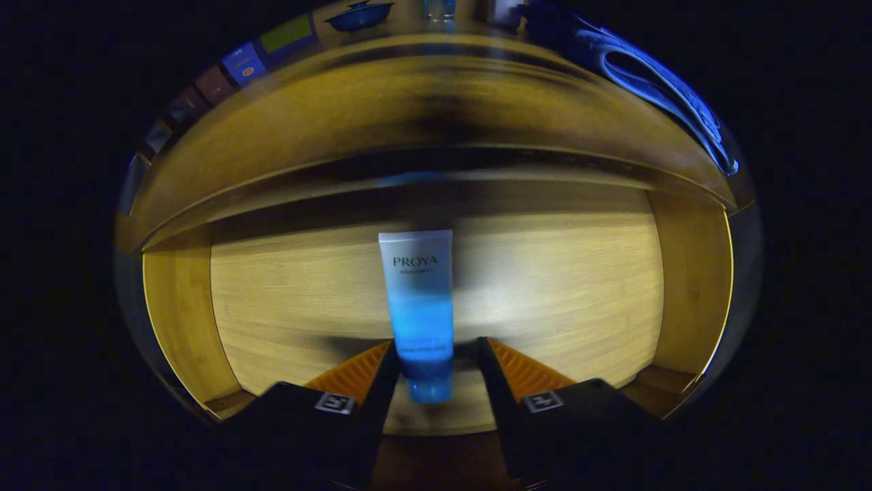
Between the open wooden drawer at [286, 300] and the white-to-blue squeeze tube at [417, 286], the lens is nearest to the white-to-blue squeeze tube.
